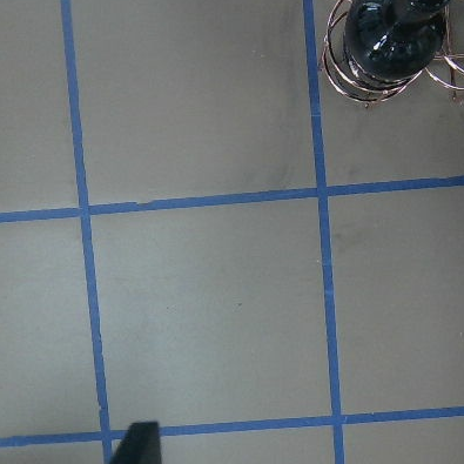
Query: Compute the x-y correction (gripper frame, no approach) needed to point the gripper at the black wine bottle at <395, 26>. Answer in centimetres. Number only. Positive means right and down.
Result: (6.1, -17.2)
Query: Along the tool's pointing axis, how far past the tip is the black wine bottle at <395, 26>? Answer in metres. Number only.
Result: 0.208
